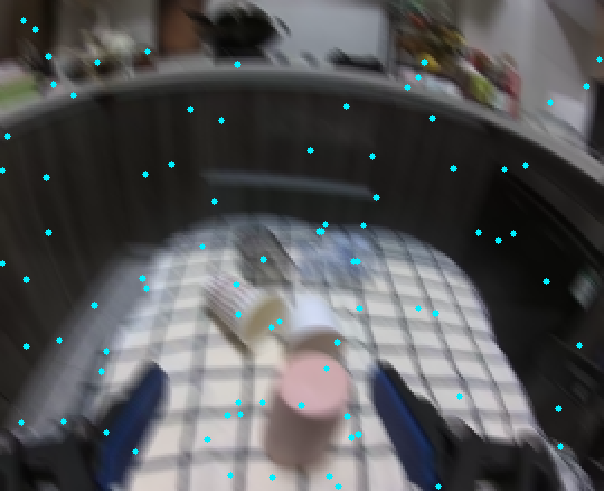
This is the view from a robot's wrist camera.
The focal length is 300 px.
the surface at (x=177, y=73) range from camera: 0.786 m
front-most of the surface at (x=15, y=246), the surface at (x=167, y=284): the surface at (x=167, y=284)
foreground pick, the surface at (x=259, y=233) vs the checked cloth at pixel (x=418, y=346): the checked cloth at pixel (x=418, y=346)
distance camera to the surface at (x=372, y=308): 0.439 m
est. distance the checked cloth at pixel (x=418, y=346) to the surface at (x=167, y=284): 0.386 m
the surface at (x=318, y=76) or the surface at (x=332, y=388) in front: the surface at (x=332, y=388)
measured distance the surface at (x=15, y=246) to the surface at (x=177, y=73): 0.701 m
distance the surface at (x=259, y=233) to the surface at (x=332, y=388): 0.323 m
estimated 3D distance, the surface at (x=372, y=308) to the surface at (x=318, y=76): 0.707 m
